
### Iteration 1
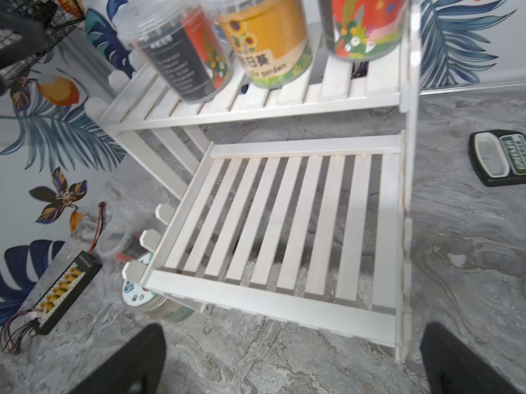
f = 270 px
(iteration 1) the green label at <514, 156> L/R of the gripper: right

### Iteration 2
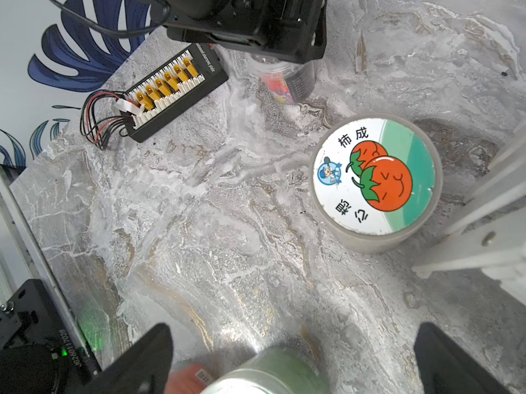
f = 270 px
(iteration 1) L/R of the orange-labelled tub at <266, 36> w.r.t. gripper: left

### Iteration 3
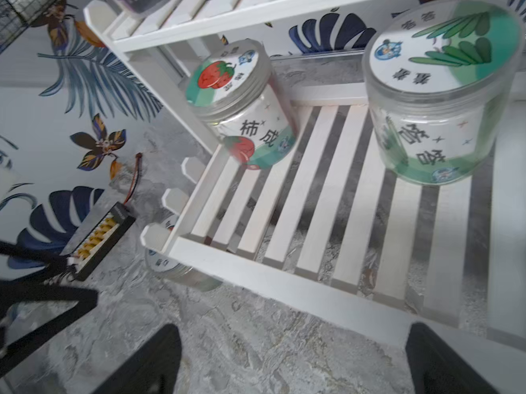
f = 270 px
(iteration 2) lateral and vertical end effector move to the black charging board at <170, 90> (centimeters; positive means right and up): (-16, +4)
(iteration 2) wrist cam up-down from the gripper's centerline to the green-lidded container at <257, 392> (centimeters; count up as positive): -7
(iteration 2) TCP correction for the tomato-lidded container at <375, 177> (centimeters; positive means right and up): (+5, +2)
